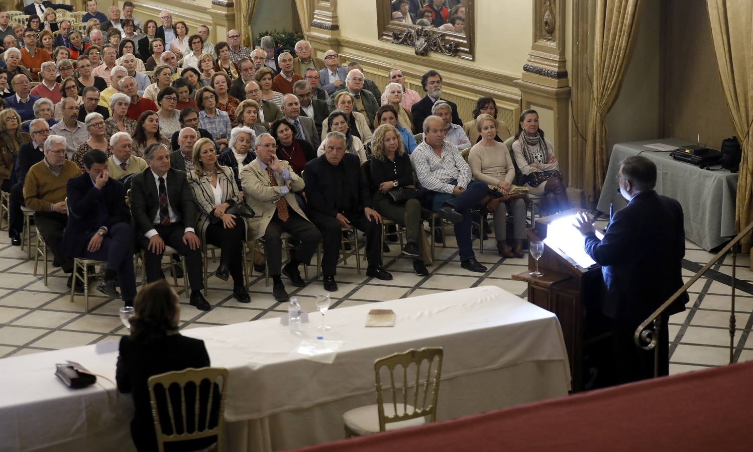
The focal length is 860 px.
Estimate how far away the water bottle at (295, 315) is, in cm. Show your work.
Edge pixels: (294, 298), (295, 334)
True size ≈ 17.7 cm
Apparent size = sqrt((295 - 294)^2 + (334 - 298)^2) = 36 px
Distance = focal length * true size / apparent size = 860 * 17.7 / 36 = 422.8 cm
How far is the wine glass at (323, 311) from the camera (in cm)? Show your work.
Edge pixels: (323, 294), (323, 331)
True size ≈ 18.3 cm
Apparent size = 331 - 294 = 37 px
Distance = focal length * true size / apparent size = 860 * 18.3 / 37 = 425.4 cm
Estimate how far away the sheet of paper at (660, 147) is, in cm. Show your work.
Edge pixels: (643, 145), (678, 147)
True size ≈ 33.2 cm
Apparent size = sqrt((678 - 643)^2 + (147 - 145)^2) = 35 px
Distance = focal length * true size / apparent size = 860 * 33.2 / 35 = 815.8 cm
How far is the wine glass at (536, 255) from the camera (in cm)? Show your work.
Edge pixels: (536, 240), (536, 276)
True size ≈ 18.8 cm
Apparent size = 276 - 240 = 36 px
Distance = focal length * true size / apparent size = 860 * 18.8 / 36 = 449.1 cm
